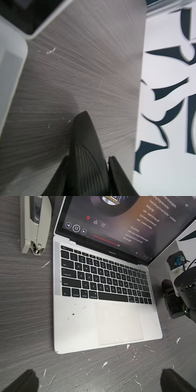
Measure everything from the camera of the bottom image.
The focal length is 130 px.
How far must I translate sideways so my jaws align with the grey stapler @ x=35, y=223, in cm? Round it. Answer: Left: 10 centimetres
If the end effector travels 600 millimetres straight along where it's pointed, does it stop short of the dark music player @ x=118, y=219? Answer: No
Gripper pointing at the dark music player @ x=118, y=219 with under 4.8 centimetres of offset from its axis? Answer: No
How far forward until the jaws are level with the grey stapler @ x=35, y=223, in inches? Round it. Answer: About 8 inches
